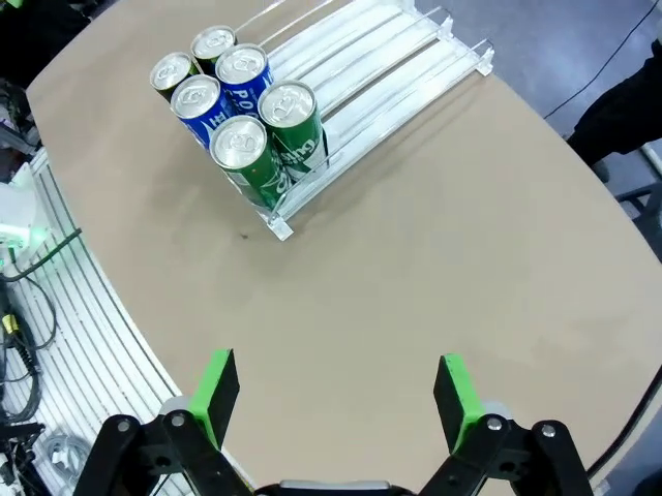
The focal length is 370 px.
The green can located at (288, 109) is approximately 1.8 inches in width.
